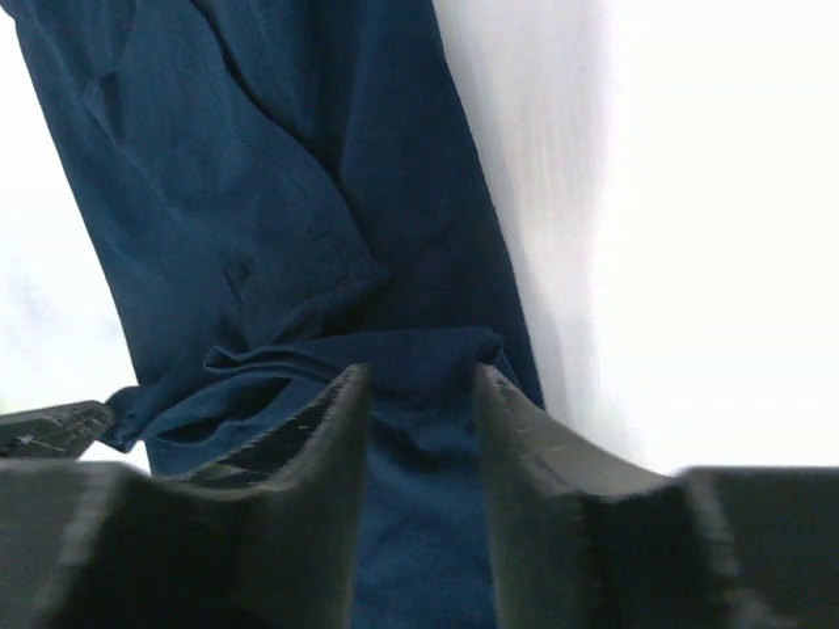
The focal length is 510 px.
Operator: Does the ray from the fingers go within 5 cm of the navy t-shirt near [262, 171]?
Options: Yes | No
Robot: No
